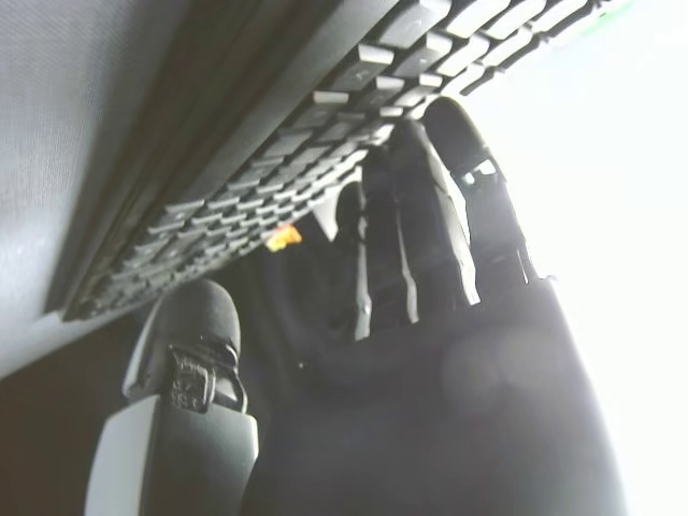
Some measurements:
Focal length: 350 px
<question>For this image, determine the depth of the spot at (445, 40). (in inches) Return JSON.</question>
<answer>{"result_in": 3.9}</answer>
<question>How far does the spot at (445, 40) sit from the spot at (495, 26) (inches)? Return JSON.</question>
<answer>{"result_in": 0.6}</answer>
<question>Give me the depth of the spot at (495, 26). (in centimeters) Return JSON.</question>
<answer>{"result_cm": 10.1}</answer>
